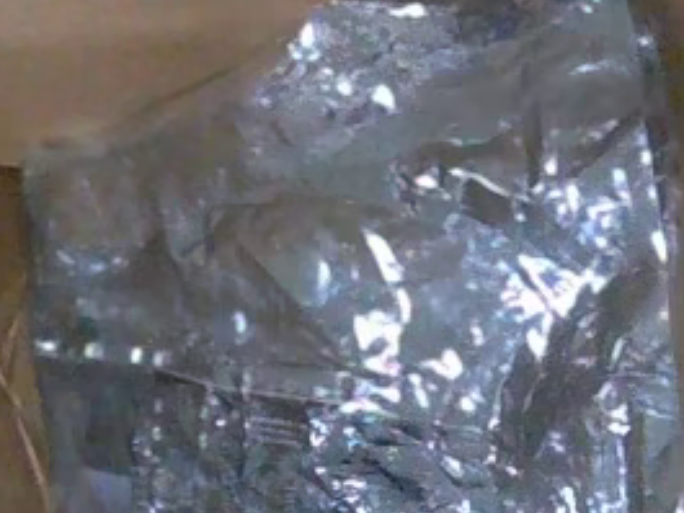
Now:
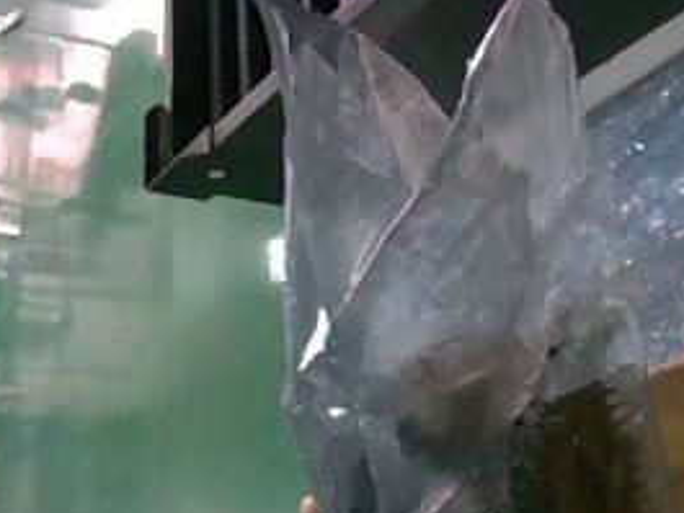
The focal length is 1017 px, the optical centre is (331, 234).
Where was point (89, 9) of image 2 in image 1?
out of view
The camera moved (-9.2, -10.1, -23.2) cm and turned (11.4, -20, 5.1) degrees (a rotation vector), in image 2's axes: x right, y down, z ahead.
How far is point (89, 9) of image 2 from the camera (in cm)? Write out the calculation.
Match in image 1: out of view, so can't triangulate
Depth by eye ≈ 433.2 cm
